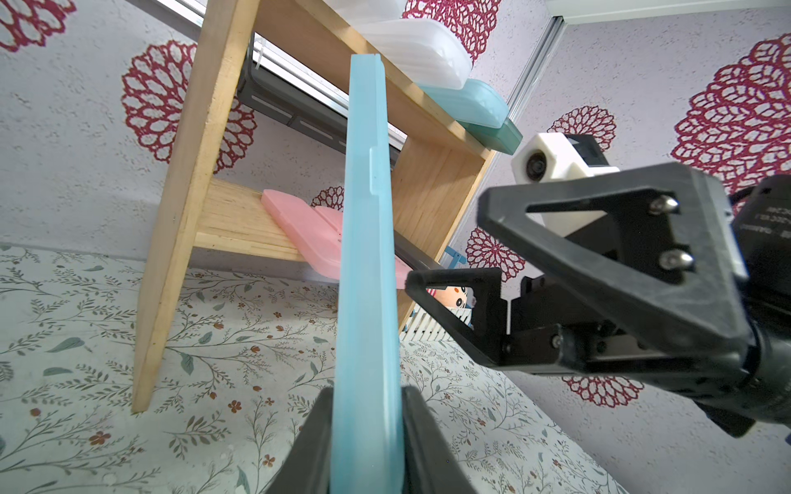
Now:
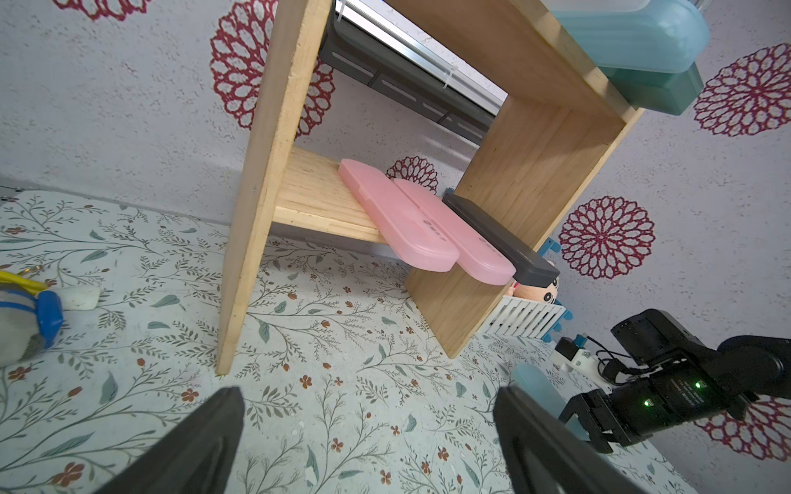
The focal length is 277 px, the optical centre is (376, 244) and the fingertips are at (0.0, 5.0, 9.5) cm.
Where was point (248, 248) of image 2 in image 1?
[168, 274]
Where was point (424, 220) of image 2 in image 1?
[338, 239]
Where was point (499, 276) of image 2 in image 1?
[403, 281]
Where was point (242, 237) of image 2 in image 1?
[161, 266]
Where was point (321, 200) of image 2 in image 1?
[242, 226]
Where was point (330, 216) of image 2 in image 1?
[251, 239]
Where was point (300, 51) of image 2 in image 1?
[218, 91]
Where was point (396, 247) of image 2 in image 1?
[313, 263]
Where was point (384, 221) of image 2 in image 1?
[301, 241]
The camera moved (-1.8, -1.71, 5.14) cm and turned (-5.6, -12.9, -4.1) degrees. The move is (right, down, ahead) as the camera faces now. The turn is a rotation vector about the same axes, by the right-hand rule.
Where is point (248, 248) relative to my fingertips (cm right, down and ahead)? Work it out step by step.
In image 1: (168, 274)
Lens distortion: small, but non-square pixels can throw off triangulation
Depth by eye: about 24.2 cm
Right of the camera = (x - centre x) * depth / focal length = (248 - 376) * 24.2 / 277 = -11.2 cm
Down from the camera = (y - centre y) * depth / focal length = (248 - 244) * 24.2 / 277 = 0.3 cm
From the fingertips = (right, down, depth) - fingertips = (-11.2, 0.3, 24.2) - (0.0, 5.0, 9.5) = (-11.2, -4.7, 14.7) cm
Would closing now pinch that exact spot? no
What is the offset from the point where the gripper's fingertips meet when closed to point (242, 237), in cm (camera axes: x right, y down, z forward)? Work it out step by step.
In image 1: (161, 266)
Lens distortion: small, but non-square pixels can throw off triangulation
Depth by eye: about 27.8 cm
Right of the camera = (x - centre x) * depth / focal length = (242 - 376) * 27.8 / 277 = -13.4 cm
Down from the camera = (y - centre y) * depth / focal length = (237 - 244) * 27.8 / 277 = -0.7 cm
From the fingertips = (right, down, depth) - fingertips = (-13.4, -0.7, 27.8) - (0.0, 5.0, 9.5) = (-13.4, -5.7, 18.3) cm
Would closing now pinch that exact spot? no
